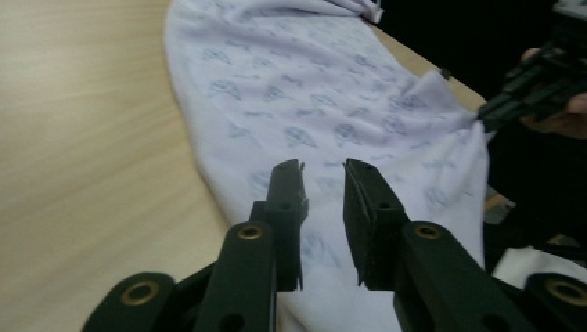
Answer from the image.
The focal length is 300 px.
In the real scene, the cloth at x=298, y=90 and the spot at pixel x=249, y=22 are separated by 0.123 m, point to point.
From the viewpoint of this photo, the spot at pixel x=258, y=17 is 0.393 m away.
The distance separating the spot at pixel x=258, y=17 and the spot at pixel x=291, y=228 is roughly 0.383 m.
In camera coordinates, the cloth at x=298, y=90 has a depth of 0.315 m.
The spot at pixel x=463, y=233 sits 0.241 m from the camera.
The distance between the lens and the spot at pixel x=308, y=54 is 0.367 m.
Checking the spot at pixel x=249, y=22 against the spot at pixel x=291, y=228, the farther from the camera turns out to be the spot at pixel x=249, y=22.
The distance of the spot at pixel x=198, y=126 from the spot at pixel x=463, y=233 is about 0.227 m.
